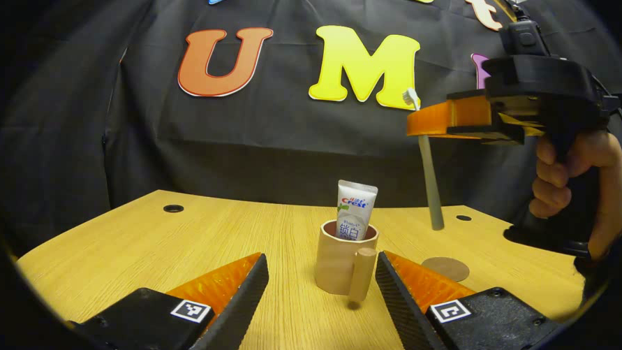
| the point at <211, 54> z-depth | 536 millimetres |
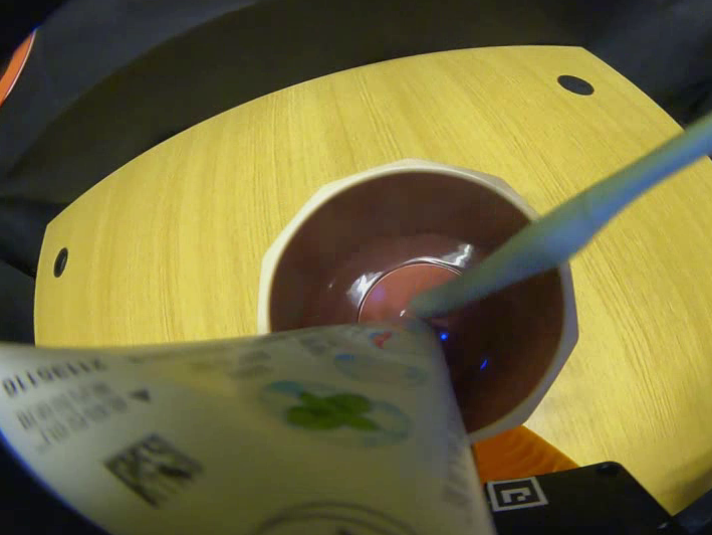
| the point at <596, 414> z-depth | 243 millimetres |
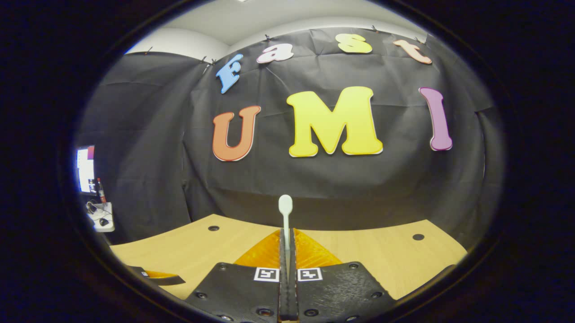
| the point at <294, 246> z-depth | 104 millimetres |
